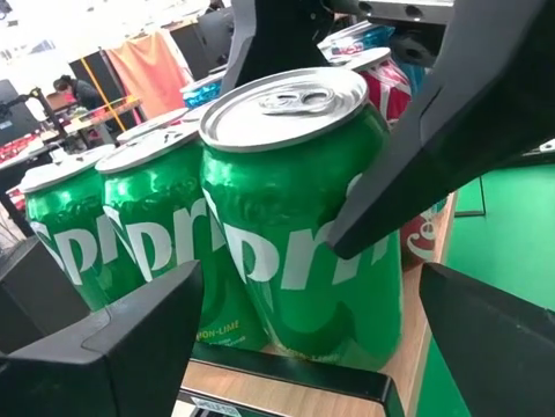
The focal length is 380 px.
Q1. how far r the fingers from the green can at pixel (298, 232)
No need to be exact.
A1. Looks like 16 mm.

